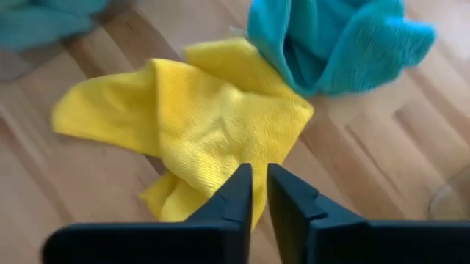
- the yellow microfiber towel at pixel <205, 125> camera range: 21.0 centimetres.
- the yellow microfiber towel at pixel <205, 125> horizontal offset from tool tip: Left: 4.0 centimetres.
